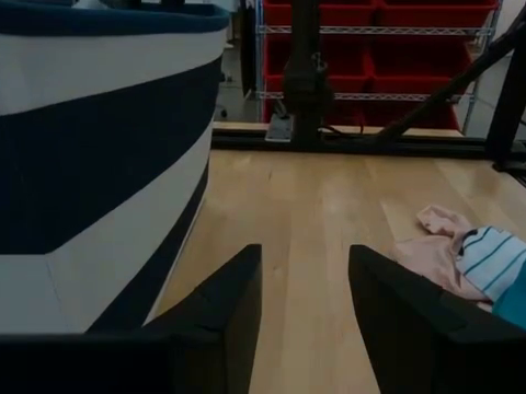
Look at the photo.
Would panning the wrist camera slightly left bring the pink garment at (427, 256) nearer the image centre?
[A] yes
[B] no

[B] no

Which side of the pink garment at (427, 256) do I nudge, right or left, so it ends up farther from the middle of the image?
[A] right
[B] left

[B] left

